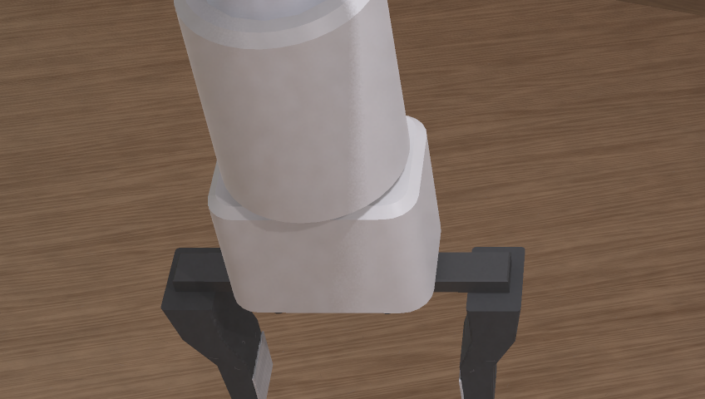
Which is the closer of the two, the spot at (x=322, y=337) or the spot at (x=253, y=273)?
the spot at (x=253, y=273)
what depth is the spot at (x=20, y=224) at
108.9 inches
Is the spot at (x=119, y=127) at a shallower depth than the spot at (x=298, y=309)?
no
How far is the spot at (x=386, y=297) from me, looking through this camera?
20.5 inches
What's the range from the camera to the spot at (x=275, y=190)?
19.1 inches
